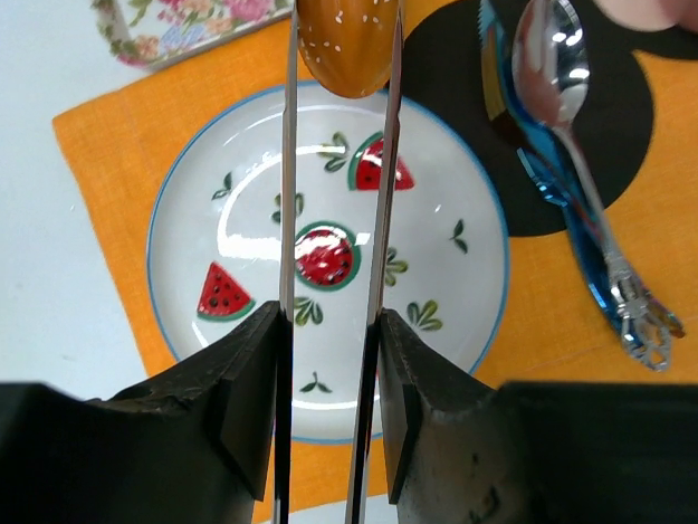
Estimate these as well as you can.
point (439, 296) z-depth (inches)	9.9
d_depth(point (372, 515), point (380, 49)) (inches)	4.1
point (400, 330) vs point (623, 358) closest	point (400, 330)
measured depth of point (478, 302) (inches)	9.7
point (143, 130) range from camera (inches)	10.2
